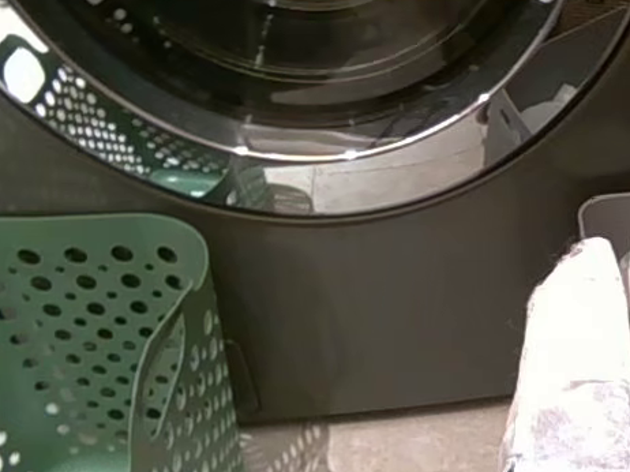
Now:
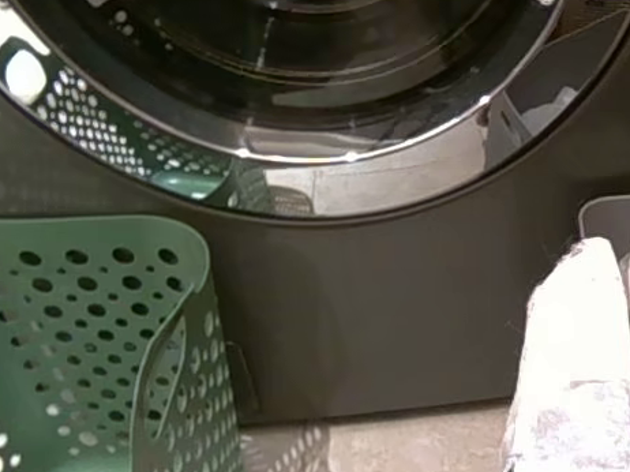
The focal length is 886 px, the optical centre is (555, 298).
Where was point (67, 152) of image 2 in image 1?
[66, 150]
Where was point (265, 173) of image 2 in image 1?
[264, 171]
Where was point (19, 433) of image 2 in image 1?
[18, 431]
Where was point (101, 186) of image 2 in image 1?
[100, 184]
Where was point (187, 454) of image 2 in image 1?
[186, 453]
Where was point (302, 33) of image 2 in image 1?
[300, 30]
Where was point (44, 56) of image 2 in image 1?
[42, 54]
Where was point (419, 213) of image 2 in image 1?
[418, 211]
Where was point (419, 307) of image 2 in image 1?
[418, 305]
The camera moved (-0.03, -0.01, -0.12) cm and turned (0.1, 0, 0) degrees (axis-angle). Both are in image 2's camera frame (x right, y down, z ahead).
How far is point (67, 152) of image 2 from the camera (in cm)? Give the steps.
In image 1: (66, 150)
Lens distortion: small
With the camera's turn undone = (66, 150) rotated by (-0.1, 0, 0) degrees = (66, 152)
Disparity in x = 66 − 67 = -1 px, too small to triangulate
Estimated depth ≈ 70.3 cm
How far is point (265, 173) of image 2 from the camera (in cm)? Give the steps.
In image 1: (264, 171)
Lens distortion: small
With the camera's turn undone = (264, 171) rotated by (-0.1, 0, 0) degrees = (264, 173)
Disparity in x = 264 − 265 = -1 px, too small to triangulate
Estimated depth ≈ 72.6 cm
